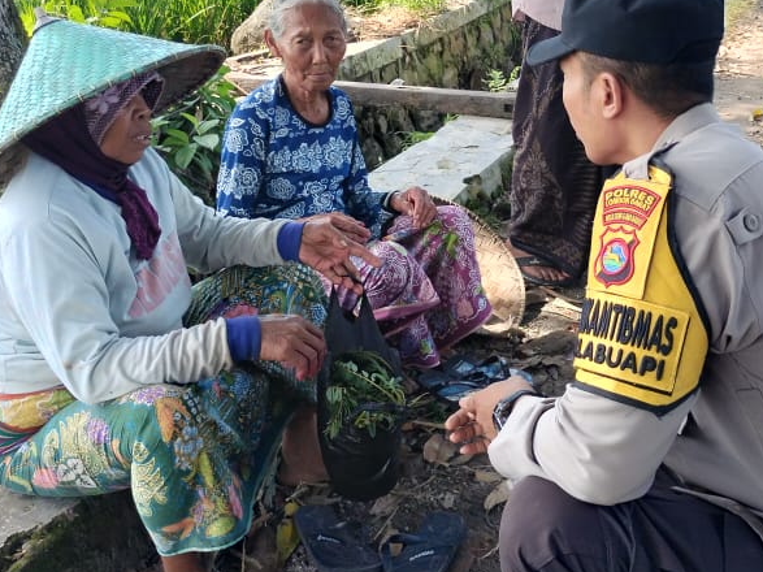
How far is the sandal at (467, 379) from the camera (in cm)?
273.2
